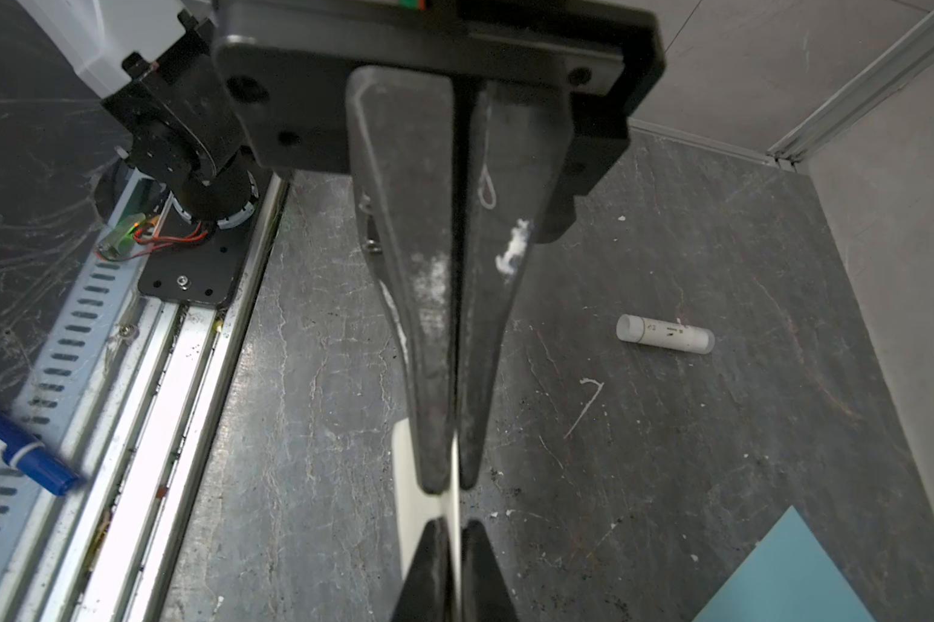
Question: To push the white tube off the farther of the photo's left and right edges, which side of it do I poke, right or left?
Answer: Right

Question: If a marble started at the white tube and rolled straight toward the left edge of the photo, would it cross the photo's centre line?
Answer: Yes

